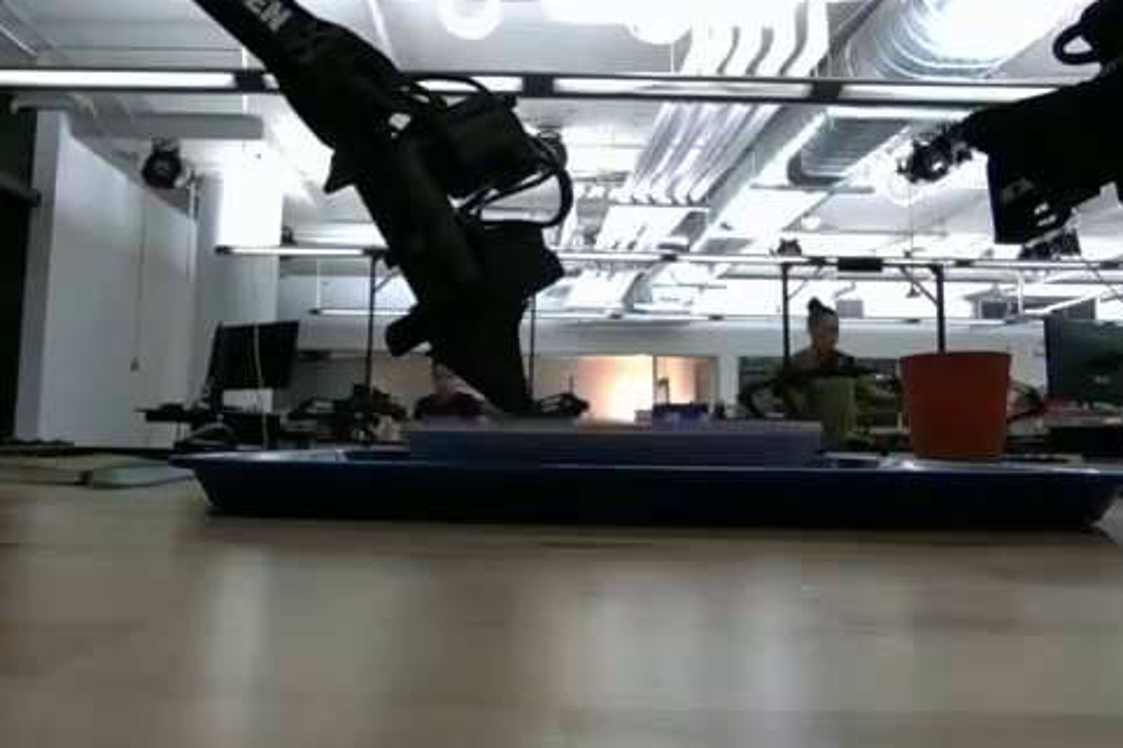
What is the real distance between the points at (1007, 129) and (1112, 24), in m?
0.102
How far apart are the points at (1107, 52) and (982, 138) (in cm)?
11.0
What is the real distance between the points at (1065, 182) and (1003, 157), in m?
0.035
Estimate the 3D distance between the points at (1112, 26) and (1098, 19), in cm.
0.9
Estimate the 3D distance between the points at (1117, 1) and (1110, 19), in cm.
0.9
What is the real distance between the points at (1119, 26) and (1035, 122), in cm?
9.1
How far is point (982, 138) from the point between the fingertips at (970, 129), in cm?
0.8
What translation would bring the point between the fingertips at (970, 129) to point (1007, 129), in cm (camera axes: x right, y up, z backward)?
1.3, -0.2, 0.8
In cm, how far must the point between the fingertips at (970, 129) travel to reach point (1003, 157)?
2.2
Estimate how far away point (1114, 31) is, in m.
0.386
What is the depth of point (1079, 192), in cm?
37.1
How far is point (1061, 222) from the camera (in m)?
0.416
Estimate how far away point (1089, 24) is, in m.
0.397
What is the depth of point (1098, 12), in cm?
39.0
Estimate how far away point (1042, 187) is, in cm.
37.7
